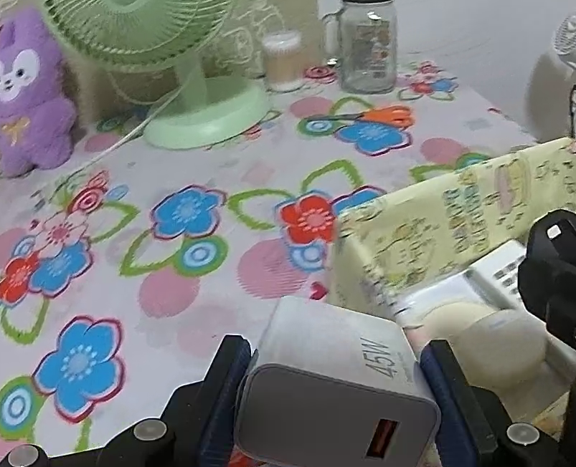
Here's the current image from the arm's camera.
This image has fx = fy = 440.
what is distance of pixel (x=561, y=81) to the camera
Answer in mm. 775mm
what is distance of pixel (x=235, y=281) to the camera
Answer in mm. 345mm
what is distance of the yellow fabric basket @ (x=478, y=191) to the camera
Answer in mm. 261mm
what is distance of pixel (x=229, y=221) to the camera
Answer in mm. 401mm
what is distance of pixel (x=300, y=422) to the camera
Answer in mm. 94mm
what is distance of pixel (x=141, y=452) to the camera
Answer in mm. 71mm
Work out which of pixel (x=145, y=208) and pixel (x=512, y=439) is closer to the camera. Pixel (x=512, y=439)
